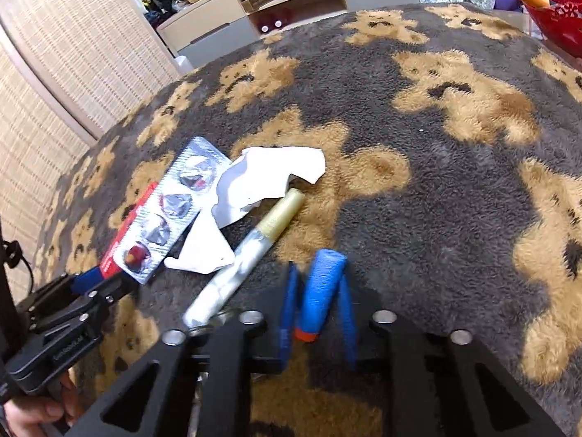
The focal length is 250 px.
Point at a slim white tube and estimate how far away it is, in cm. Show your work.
Position in the image: (241, 263)
Edges: (234, 251), (254, 268)
Span in the image = √((254 - 234)² + (268 - 251)²) = 26 px
Real span ≈ 1.4 cm
Depth = focal length · real span / span in the image = 250 · 1.4 / 26 = 13.5 cm
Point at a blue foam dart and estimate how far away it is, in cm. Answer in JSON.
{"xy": [321, 292], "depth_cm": 10.6}
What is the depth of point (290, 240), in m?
0.139
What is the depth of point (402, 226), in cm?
12.3
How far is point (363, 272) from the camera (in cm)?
11.8
